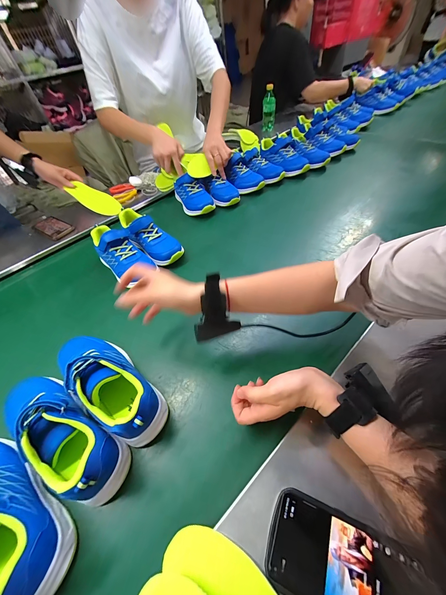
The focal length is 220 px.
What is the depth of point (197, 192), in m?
0.692
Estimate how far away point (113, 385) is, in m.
0.313
